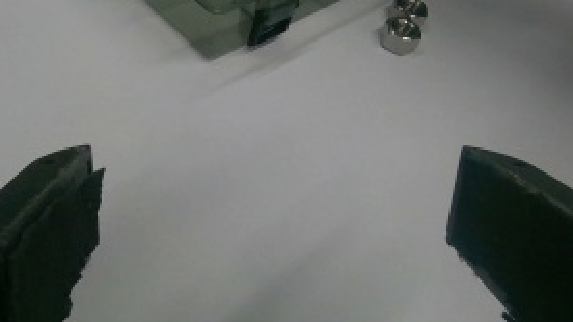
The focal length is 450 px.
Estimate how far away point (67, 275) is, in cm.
7.9
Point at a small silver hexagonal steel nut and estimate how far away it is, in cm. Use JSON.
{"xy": [401, 34], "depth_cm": 26.7}
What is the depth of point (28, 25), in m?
0.24
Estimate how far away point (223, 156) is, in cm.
20.8
